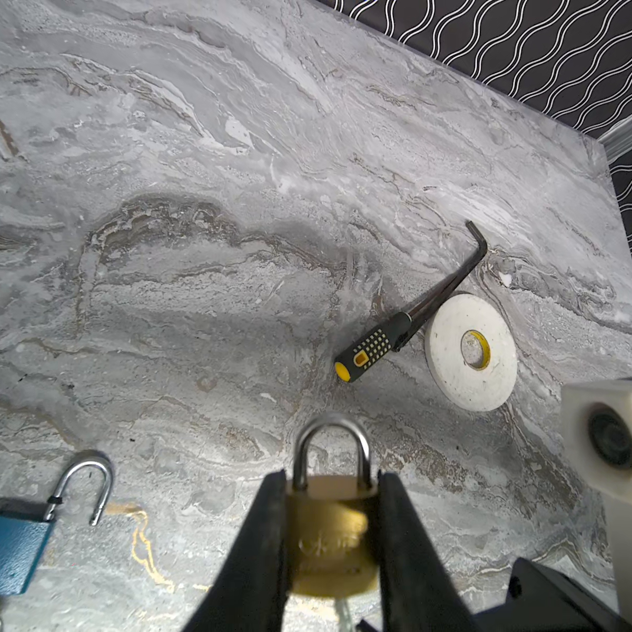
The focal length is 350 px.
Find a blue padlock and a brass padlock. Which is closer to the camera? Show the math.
Blue padlock: pixel (1, 556), depth ~ 20.2 cm
Brass padlock: pixel (331, 503), depth ~ 7.9 cm
Comparison: 7.9 < 20.2
Closer to the camera: brass padlock
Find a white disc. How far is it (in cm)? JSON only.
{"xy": [478, 389], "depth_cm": 37.2}
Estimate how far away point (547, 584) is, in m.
0.13
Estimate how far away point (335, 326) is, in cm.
34.0
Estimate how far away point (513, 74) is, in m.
0.58
